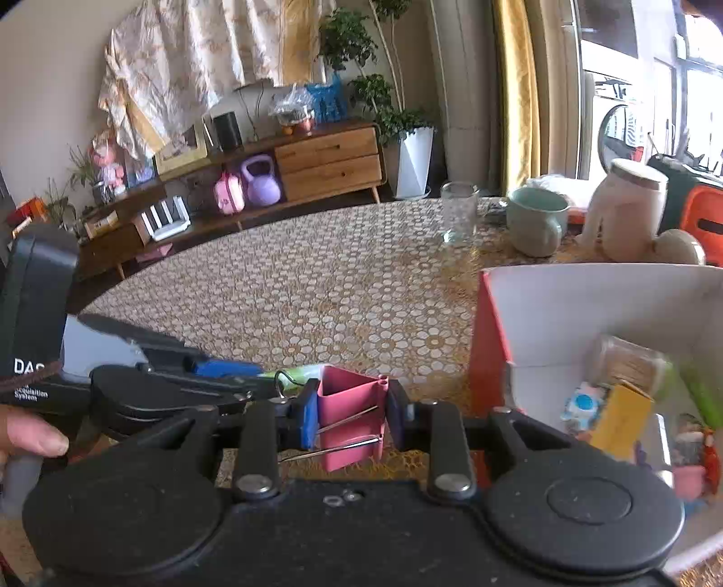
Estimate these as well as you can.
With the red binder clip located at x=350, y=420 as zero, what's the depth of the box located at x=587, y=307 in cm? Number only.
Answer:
8.8
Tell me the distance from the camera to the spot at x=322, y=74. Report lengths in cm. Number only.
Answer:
139.3
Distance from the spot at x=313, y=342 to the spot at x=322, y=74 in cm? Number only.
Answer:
160.7
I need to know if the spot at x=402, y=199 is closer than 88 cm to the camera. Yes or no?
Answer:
no
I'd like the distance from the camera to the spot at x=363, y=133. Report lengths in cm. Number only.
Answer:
147.2
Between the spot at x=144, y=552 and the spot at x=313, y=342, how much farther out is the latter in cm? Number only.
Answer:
31.8
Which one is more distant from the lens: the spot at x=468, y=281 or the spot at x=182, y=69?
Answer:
spot at x=182, y=69
